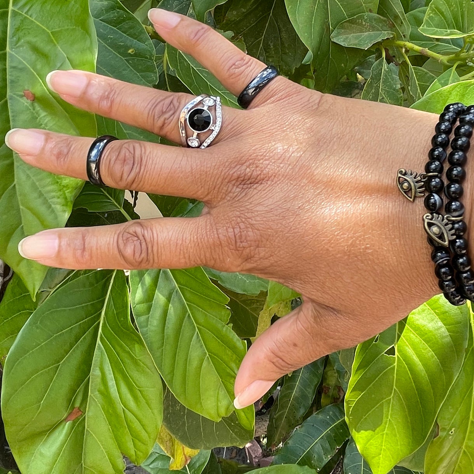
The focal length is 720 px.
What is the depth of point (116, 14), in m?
0.304
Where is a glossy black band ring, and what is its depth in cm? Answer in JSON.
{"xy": [96, 159], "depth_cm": 25.7}
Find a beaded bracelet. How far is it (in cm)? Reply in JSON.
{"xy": [454, 209], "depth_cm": 25.0}
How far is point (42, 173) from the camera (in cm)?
25.1
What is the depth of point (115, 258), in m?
0.258
